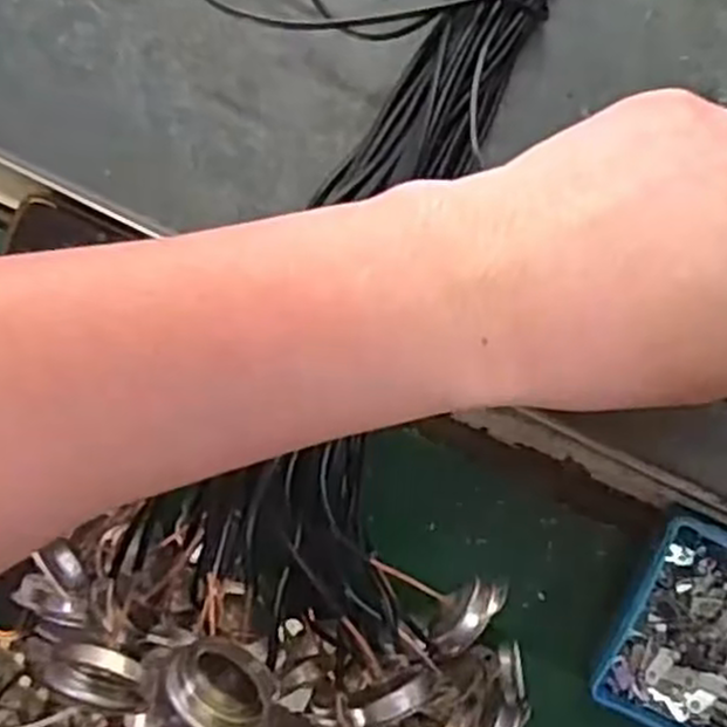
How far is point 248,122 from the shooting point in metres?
0.329

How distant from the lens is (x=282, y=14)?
33.1 cm

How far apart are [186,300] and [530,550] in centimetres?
19.0

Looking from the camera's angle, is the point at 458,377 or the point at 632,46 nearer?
the point at 458,377

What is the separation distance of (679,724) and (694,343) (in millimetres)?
166

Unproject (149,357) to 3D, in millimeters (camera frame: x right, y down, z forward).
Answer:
(-45, -1, 192)

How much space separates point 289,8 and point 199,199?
0.078 meters

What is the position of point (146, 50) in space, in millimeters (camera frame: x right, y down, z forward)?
(-80, -115, 336)

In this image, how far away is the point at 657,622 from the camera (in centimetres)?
30.8

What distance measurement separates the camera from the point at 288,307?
0.194 meters

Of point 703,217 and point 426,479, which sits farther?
point 426,479

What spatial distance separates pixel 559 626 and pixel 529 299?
178 millimetres

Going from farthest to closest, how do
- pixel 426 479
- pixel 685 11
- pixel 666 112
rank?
1. pixel 426 479
2. pixel 685 11
3. pixel 666 112

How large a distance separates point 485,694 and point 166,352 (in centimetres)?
15.7

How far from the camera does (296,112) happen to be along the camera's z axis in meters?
0.326

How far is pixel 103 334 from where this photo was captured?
0.635 ft

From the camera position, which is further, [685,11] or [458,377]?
[685,11]

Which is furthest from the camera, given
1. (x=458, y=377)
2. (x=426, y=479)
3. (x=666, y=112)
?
(x=426, y=479)

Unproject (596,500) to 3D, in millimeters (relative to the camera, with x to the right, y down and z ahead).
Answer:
(86, 51, 329)

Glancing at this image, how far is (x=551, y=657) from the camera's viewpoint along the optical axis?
0.331 meters

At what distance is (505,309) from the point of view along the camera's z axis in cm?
19.7

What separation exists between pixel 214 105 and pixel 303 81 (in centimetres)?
3.4

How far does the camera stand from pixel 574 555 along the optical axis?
1.087 feet
